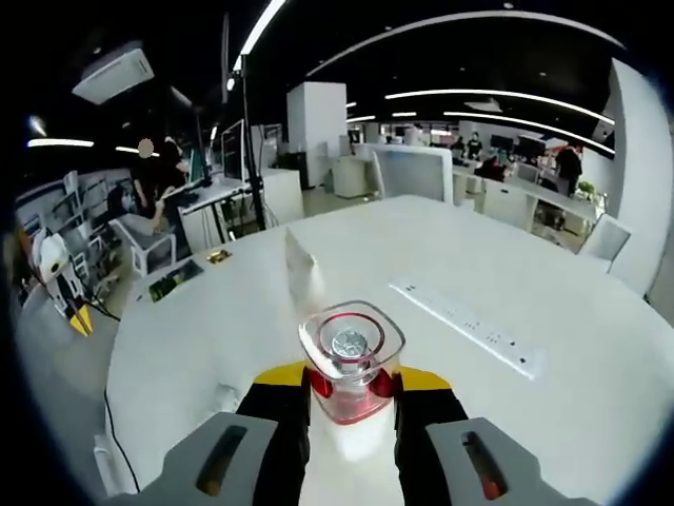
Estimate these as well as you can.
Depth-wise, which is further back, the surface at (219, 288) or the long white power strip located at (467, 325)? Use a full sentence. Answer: Depth comparison of the surface at (219, 288) and the long white power strip located at (467, 325): the farther is the surface at (219, 288).
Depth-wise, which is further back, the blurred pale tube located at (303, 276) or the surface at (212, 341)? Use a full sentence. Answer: Depth comparison of the blurred pale tube located at (303, 276) and the surface at (212, 341): the farther is the surface at (212, 341).
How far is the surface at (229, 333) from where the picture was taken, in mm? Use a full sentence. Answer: The surface at (229, 333) is at a depth of 294 millimetres.
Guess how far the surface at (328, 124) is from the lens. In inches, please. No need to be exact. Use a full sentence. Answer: The surface at (328, 124) appears at a camera distance of 164 inches.
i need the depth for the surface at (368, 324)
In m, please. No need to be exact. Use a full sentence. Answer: The surface at (368, 324) sits 0.09 metres from the camera.
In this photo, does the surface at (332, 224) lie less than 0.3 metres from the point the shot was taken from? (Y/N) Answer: N
